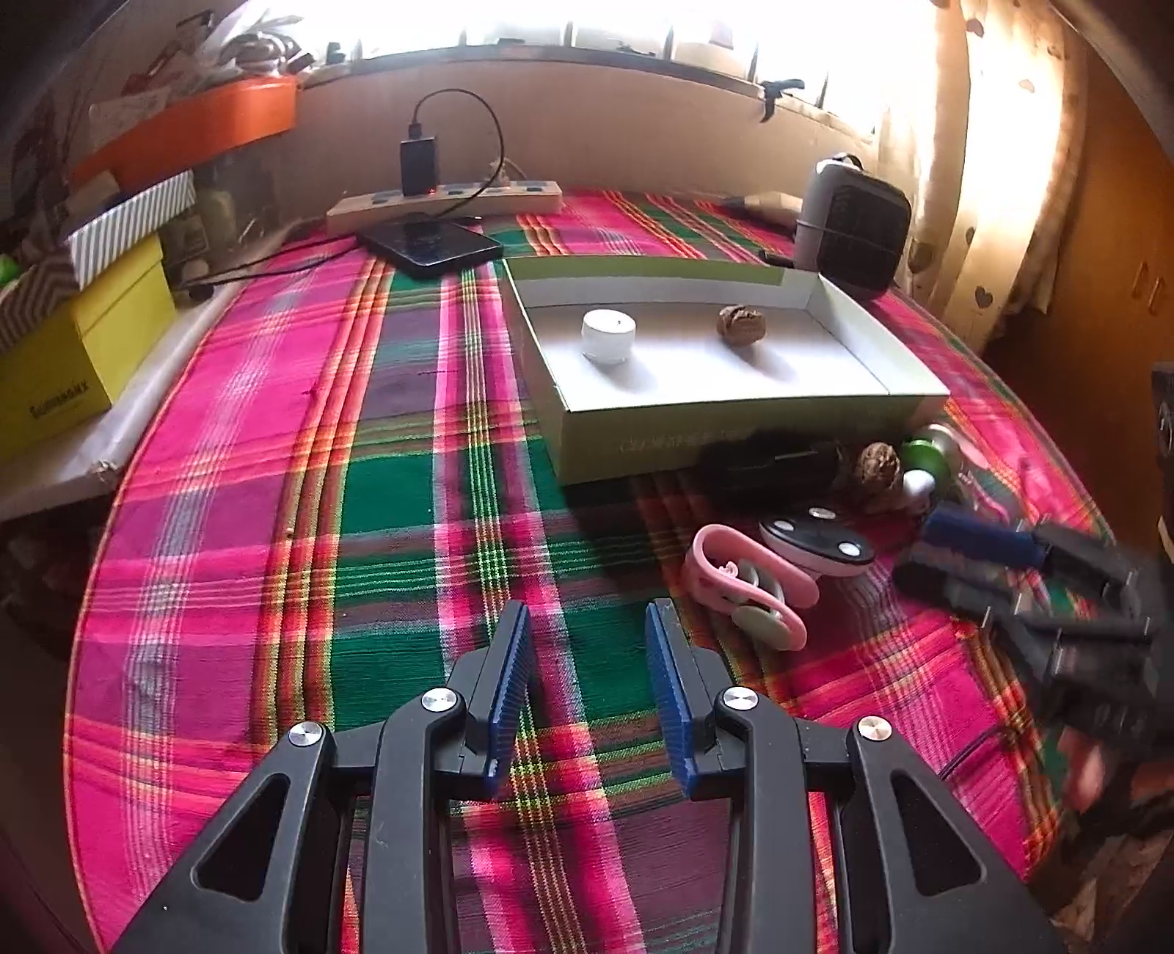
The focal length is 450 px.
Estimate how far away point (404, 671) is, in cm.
12.2
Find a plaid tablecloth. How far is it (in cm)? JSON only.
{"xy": [331, 478], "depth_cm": 16.4}
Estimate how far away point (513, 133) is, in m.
0.446
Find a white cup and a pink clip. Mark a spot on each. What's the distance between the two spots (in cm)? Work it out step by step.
White cup: at (607, 336), depth ≈ 21.1 cm
Pink clip: at (742, 580), depth ≈ 14.1 cm
Offset in the image plane ≈ 11.4 cm
Depth offset = 21.1 - 14.1 = 7.0 cm
Distance = sqrt(offset in the image plane^2 + depth offset^2) = sqrt(11.4^2 + 7.0^2) = 13.4 cm
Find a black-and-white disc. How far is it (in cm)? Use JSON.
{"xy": [815, 540], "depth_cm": 14.3}
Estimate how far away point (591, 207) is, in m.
0.447
